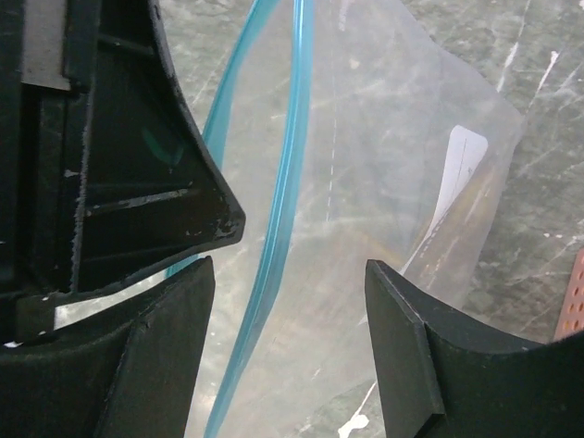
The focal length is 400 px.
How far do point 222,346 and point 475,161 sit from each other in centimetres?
30.4

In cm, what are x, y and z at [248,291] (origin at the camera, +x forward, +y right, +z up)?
(39.1, -4.2, -7.0)

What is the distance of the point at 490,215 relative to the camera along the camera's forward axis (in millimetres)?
375

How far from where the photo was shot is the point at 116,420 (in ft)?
0.239

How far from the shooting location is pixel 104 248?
0.113m

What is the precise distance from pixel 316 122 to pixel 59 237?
0.359 m

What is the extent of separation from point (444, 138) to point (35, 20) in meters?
0.389

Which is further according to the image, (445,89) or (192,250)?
(445,89)

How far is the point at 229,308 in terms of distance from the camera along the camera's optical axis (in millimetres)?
389

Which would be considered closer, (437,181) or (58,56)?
(58,56)

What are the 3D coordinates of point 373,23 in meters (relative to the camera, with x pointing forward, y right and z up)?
(0.443, 0.091, 0.218)

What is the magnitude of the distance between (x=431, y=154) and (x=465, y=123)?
4.8 centimetres

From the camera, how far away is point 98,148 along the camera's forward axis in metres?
0.104

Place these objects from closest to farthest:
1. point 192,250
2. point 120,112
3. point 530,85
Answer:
point 120,112, point 192,250, point 530,85

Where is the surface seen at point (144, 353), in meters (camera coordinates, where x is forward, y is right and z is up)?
(0.086, -0.031, -0.028)

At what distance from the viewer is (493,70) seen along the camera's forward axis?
40.9cm

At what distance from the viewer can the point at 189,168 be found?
0.131m

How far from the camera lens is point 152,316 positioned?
0.091m

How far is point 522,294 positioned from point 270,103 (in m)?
0.313

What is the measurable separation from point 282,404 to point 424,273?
0.176 m

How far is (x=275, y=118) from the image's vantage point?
43.0 cm

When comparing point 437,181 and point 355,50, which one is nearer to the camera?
point 437,181

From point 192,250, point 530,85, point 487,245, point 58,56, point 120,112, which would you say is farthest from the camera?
point 530,85
